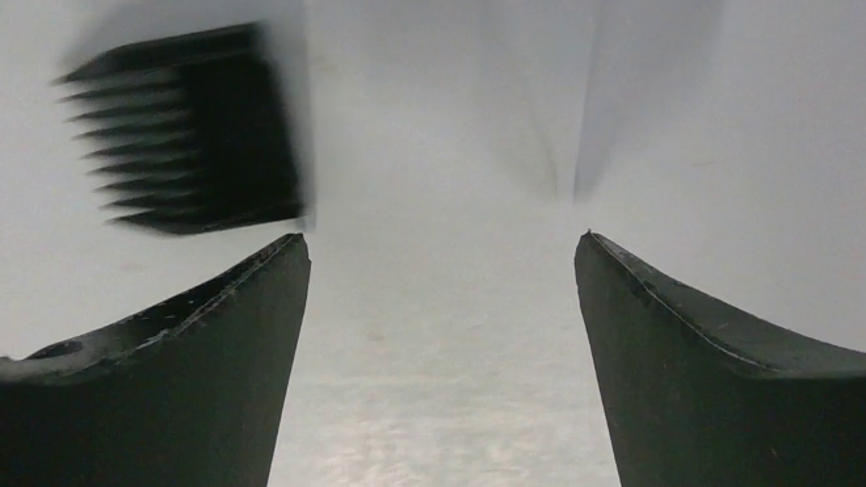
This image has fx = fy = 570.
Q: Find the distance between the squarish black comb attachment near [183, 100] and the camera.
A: 141 mm
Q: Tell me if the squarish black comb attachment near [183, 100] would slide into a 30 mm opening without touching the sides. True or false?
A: false
